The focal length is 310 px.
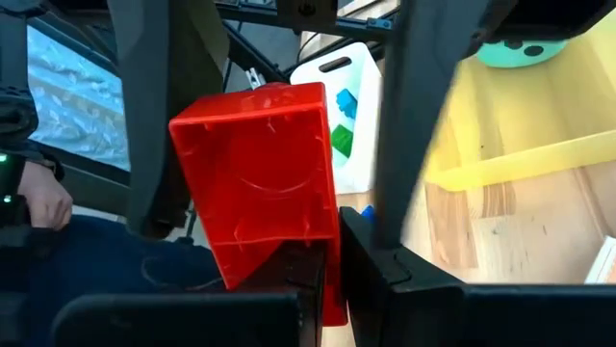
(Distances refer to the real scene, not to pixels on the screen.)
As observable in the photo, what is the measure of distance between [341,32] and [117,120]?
7.329ft

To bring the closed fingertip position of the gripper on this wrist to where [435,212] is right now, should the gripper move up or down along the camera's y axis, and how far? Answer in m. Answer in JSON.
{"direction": "down", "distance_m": 0.027}

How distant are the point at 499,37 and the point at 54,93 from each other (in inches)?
98.97

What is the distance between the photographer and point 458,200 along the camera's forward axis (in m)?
0.34

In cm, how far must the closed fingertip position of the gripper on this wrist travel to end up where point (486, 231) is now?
26.3

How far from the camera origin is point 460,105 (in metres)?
0.38

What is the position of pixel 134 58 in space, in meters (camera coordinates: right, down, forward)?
(-0.036, -0.023, 0.065)

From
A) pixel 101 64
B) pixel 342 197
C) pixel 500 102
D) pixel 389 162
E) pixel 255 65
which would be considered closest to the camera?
pixel 389 162

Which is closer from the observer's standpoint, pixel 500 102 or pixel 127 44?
pixel 127 44

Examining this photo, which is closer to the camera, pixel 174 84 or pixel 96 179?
pixel 174 84

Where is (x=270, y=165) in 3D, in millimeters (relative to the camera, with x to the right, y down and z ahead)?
(-7, -1, 65)

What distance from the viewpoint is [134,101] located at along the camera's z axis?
6.5 centimetres

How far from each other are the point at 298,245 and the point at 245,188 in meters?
0.02

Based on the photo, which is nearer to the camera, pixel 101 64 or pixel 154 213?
pixel 154 213

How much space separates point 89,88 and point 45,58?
0.29m

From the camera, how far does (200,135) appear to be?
0.06 m

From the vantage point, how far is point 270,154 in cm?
6.4

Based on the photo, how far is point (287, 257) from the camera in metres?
0.07

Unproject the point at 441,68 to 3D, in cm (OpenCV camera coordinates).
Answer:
(2.6, -2.0, 6.1)

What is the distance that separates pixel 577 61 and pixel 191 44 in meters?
0.40

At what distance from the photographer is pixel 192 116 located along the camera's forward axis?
0.211 ft

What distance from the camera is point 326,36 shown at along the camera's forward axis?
62.3 centimetres

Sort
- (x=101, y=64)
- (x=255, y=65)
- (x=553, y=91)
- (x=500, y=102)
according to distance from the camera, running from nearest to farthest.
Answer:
(x=553, y=91) → (x=500, y=102) → (x=255, y=65) → (x=101, y=64)

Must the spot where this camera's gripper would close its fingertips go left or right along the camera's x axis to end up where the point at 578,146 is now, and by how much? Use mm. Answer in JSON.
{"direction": "right", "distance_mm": 204}

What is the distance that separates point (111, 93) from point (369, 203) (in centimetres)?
247.1

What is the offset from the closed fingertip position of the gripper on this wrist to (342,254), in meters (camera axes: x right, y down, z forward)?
(0.000, 0.006, -0.016)

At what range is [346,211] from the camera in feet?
0.33
